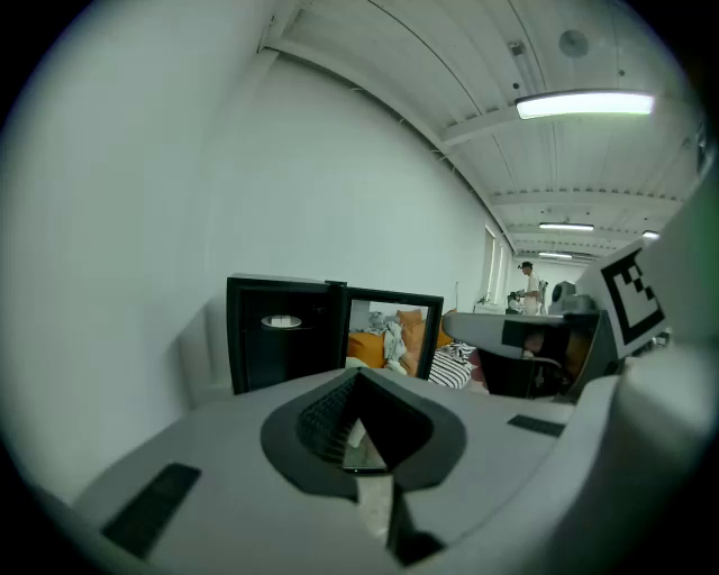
The spot at pixel (479, 236) is farther from the camera than the spot at pixel (413, 254) by 0.85 metres.
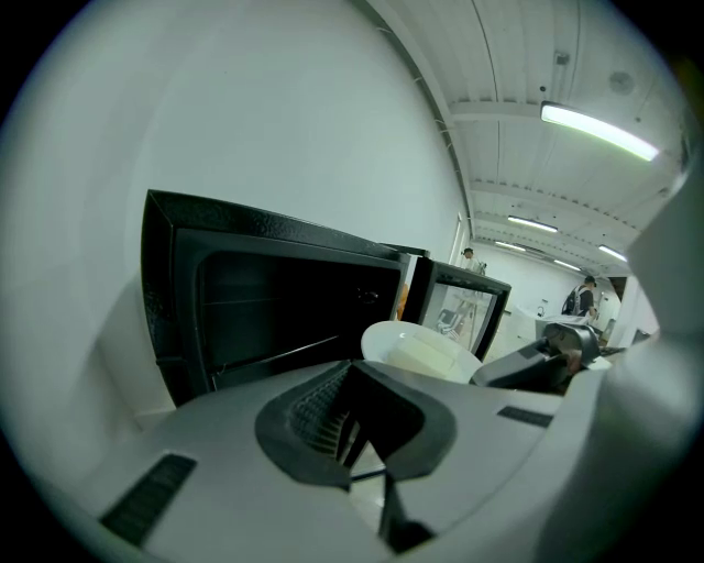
The spot at pixel (402, 202) is farther from the camera than the spot at pixel (242, 156) by 0.72 metres.
